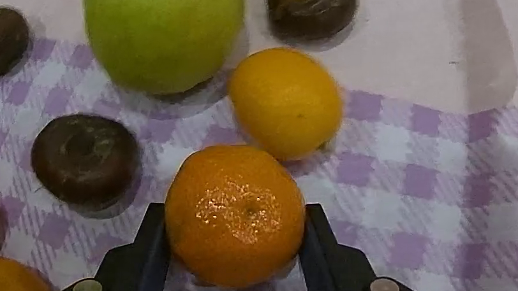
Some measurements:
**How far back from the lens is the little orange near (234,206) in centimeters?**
Roughly 9.7 centimetres.

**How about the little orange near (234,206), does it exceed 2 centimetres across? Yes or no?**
Yes.

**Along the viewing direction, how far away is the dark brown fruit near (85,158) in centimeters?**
Roughly 12.6 centimetres.

